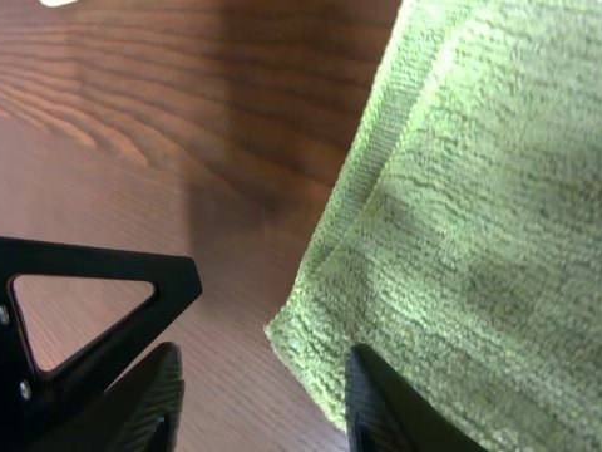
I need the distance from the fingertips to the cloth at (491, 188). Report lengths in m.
0.082
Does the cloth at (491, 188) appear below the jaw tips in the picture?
no
